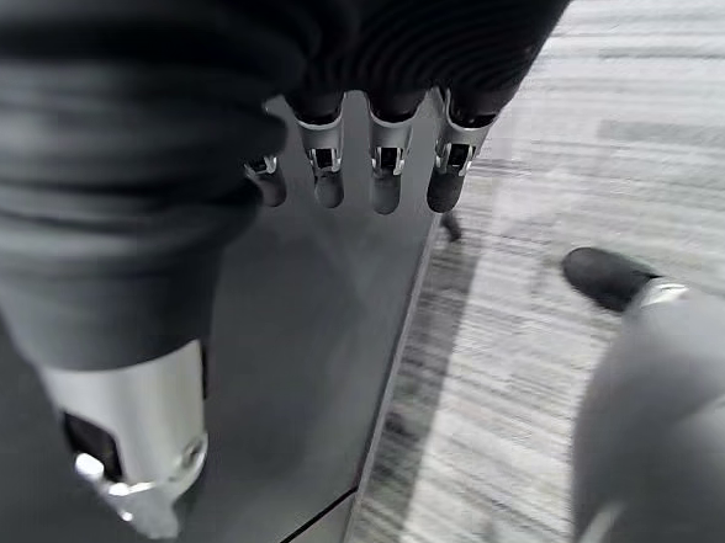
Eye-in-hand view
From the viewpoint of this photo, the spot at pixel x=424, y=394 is 61.4 cm away.
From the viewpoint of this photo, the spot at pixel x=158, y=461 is 7.0 cm away.
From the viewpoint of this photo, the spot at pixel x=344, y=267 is 26.9 cm away.
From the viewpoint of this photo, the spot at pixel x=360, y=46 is 7.3 cm away.
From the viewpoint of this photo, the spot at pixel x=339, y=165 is 16.7 cm away.
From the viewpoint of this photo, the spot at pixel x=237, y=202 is 6.6 cm away.
